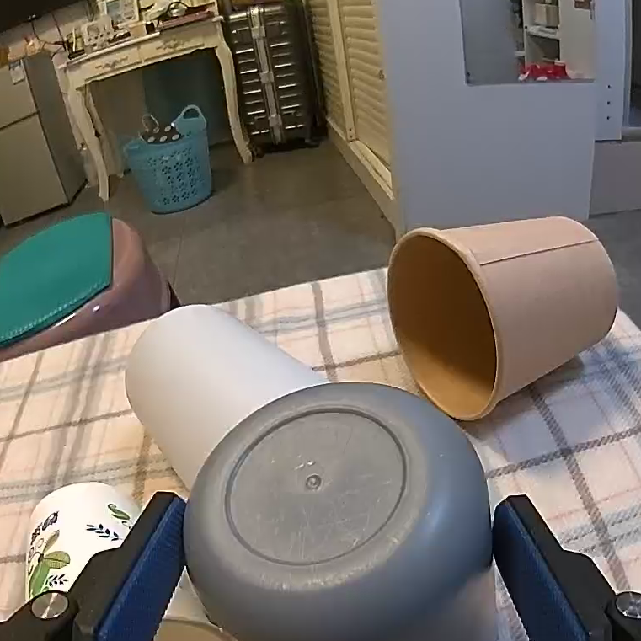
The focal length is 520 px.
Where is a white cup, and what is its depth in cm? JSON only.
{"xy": [209, 381], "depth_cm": 18.8}
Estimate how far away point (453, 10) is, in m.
0.99
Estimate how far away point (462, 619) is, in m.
0.10
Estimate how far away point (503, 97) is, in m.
1.15
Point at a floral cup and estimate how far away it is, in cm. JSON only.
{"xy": [75, 538], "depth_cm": 15.0}
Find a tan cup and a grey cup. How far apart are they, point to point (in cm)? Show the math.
Tan cup: pixel (494, 321), depth ≈ 18.9 cm
Grey cup: pixel (344, 549), depth ≈ 9.0 cm
Gap in the image plane ≈ 7.6 cm
Depth gap = 18.9 − 9.0 = 9.9 cm
Distance = √(gap in the image plane² + depth gap²) = √(7.6² + 9.9²) = 12.5 cm
